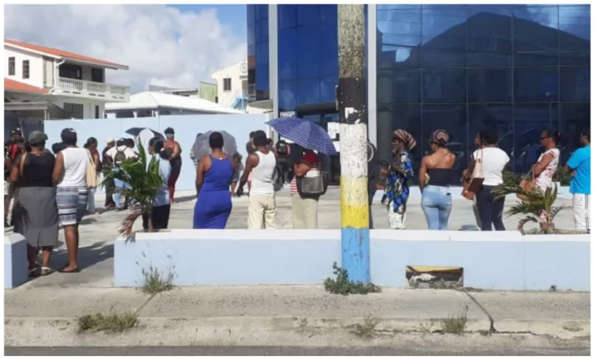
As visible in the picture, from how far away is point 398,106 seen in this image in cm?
1936

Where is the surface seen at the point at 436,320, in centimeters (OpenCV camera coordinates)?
(118, 121, 590)

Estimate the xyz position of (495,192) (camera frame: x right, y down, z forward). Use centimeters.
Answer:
(228, 15, 796)

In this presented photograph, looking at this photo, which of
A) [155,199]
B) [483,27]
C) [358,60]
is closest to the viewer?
[358,60]

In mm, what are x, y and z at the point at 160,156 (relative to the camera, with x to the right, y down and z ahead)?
(-2398, -393, 12070)

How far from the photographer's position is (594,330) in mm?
5805

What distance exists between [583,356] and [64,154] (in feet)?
18.5

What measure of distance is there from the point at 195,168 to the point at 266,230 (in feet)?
40.8

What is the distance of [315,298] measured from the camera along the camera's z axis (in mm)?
6641

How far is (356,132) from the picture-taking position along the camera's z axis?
6.83m

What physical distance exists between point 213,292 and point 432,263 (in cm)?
225

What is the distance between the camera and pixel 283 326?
591 centimetres

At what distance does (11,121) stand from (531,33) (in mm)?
19960

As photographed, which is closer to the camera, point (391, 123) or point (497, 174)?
point (497, 174)

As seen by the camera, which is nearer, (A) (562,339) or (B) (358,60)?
(A) (562,339)

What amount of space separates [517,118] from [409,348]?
1471 centimetres

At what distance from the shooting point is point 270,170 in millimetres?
8375

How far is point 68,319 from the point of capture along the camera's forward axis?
603 cm

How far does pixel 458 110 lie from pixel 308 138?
38.8 feet

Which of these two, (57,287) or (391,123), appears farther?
(391,123)

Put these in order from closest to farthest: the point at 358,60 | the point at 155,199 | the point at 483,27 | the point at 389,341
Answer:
the point at 389,341, the point at 358,60, the point at 155,199, the point at 483,27

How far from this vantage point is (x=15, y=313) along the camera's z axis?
20.5 feet

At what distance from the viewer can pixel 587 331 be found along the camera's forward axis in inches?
229
